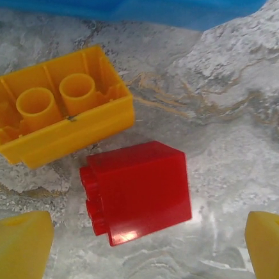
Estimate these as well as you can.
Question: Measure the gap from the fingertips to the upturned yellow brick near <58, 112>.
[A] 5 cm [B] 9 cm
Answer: [A] 5 cm

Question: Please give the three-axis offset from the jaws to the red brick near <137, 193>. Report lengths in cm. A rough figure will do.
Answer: 0 cm left, 0 cm up, 1 cm forward

